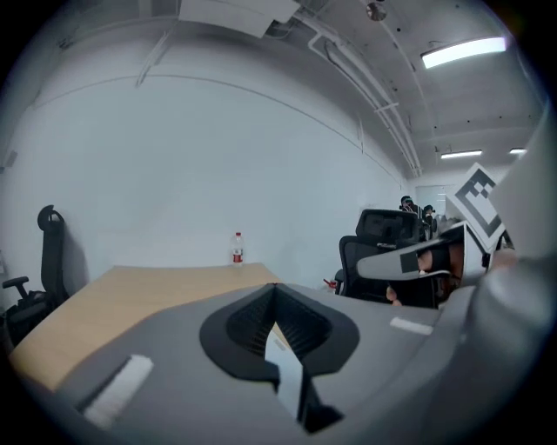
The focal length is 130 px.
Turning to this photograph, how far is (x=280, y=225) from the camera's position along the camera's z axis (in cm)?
100.6

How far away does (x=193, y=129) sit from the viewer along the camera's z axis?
2.156 feet

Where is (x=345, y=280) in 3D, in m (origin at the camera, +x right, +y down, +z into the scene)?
(0.449, 0.394, 0.758)

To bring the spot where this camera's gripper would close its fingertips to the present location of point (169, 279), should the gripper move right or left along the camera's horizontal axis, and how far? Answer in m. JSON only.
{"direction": "left", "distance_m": 0.559}

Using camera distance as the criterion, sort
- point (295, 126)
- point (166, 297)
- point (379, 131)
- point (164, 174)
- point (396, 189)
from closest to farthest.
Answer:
1. point (166, 297)
2. point (164, 174)
3. point (295, 126)
4. point (379, 131)
5. point (396, 189)

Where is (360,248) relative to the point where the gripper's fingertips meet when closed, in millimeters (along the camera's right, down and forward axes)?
(459, 102, 537)

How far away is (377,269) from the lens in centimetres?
11.4

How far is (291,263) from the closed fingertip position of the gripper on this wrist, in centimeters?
101.7

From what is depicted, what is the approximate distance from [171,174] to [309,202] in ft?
3.429

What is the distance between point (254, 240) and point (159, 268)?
0.644m

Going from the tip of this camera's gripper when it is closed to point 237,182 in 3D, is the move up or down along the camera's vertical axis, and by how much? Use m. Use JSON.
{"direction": "up", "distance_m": 0.308}

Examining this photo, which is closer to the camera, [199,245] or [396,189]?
[199,245]

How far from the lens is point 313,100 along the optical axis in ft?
3.774

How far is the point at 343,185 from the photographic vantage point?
138.8 centimetres

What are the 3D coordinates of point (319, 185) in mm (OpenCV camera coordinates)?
(414, -333, 1196)

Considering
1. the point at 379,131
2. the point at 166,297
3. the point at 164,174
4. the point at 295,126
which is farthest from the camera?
the point at 379,131

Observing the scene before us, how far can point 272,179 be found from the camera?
957 mm

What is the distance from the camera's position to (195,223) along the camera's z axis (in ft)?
2.368

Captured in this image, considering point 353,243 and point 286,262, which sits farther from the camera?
point 286,262

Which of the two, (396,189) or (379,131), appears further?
(396,189)

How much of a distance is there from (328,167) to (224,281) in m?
1.346

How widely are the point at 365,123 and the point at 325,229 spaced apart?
2240 millimetres

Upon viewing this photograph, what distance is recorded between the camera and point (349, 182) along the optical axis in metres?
1.452

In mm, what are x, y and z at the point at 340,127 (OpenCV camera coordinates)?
(826, -1199, 1380)

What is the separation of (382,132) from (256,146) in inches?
130.38

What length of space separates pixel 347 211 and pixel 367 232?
904 mm

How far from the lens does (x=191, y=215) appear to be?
2.329 feet
